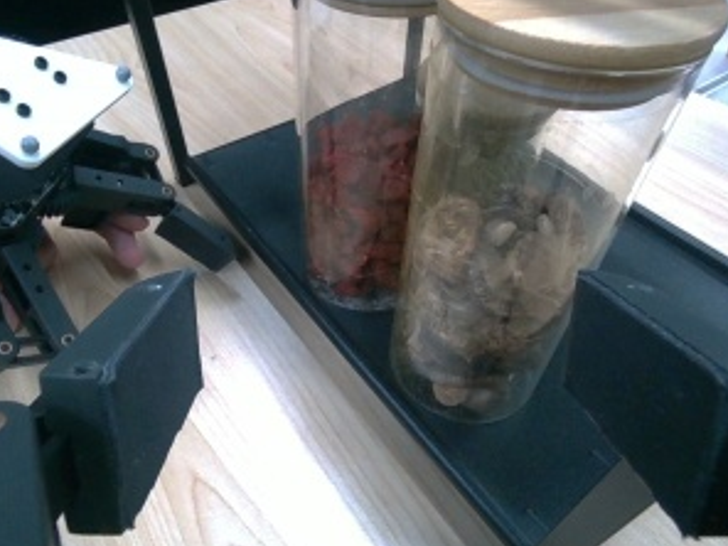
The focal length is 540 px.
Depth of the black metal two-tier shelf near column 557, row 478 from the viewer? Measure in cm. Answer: 20.8 cm
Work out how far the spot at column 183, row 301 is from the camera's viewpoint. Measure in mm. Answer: 87 mm
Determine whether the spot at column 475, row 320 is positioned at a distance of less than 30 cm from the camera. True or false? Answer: True
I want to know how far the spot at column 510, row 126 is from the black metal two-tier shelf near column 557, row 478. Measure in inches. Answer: 5.6 in
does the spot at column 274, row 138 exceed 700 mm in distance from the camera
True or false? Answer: False
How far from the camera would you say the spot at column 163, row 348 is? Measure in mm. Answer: 79 mm
